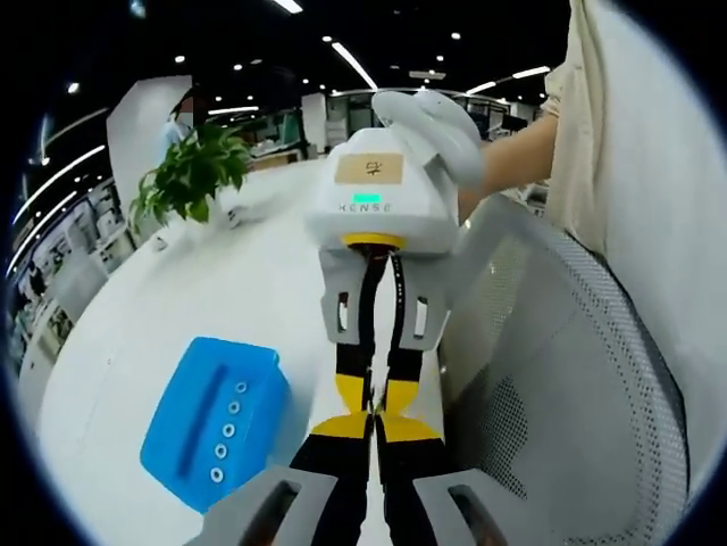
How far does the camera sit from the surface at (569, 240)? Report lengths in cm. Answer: Close to 15.7cm.
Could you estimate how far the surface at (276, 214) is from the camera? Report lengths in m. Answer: 0.618m.
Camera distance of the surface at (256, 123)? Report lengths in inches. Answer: 140.7in or so.
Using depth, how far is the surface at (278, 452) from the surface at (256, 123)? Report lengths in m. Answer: It's about 5.600m.
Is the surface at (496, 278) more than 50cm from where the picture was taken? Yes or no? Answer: no
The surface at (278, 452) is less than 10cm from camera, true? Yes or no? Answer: no
